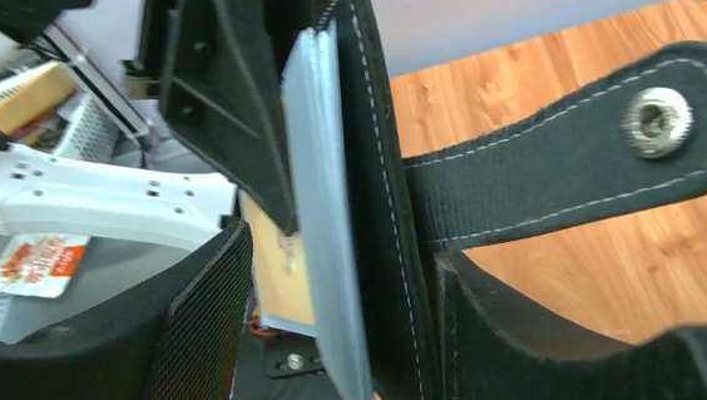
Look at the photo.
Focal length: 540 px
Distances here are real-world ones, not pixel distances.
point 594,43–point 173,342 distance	66.8 centimetres
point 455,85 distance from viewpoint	66.9 centimetres
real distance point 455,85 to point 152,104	43.4 centimetres
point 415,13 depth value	67.3 centimetres
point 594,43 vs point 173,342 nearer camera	Point 173,342
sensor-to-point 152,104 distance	77.5 centimetres
